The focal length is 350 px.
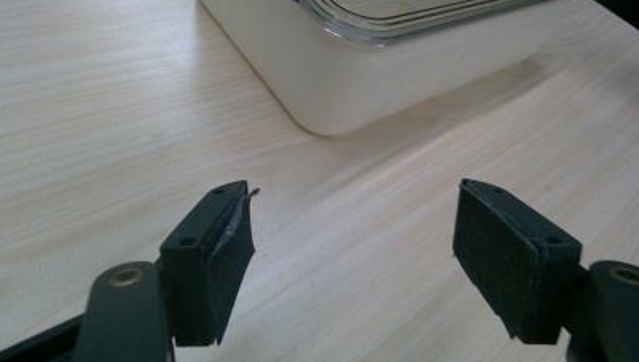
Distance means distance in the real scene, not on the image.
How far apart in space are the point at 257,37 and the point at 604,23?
490mm

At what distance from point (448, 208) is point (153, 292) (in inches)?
7.51

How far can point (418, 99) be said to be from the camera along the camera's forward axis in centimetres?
24.9

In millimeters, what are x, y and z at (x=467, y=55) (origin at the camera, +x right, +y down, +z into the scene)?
(99, -84, 231)

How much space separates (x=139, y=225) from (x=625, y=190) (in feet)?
1.125

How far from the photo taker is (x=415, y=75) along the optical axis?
211 mm

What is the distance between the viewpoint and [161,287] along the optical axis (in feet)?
0.215

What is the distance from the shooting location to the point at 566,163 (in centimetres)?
27.0

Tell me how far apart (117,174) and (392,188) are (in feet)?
0.508

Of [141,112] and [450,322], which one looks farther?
[141,112]

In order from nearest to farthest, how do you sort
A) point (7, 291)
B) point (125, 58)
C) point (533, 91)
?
point (7, 291)
point (125, 58)
point (533, 91)

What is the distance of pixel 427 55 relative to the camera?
19.5 cm

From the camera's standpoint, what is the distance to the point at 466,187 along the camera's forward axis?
9.3 centimetres

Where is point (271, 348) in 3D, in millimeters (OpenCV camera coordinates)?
(-21, 74, 152)

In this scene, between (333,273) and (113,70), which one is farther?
(113,70)

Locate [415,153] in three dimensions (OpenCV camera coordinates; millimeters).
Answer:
(65, -18, 236)

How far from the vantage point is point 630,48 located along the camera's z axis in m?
0.422

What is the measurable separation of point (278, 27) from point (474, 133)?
0.544 feet

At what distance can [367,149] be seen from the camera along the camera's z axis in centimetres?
22.8

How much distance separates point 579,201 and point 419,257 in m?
0.147

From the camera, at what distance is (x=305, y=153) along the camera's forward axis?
21.4cm

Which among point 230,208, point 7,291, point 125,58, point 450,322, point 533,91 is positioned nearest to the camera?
point 230,208

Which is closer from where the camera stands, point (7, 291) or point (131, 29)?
point (7, 291)
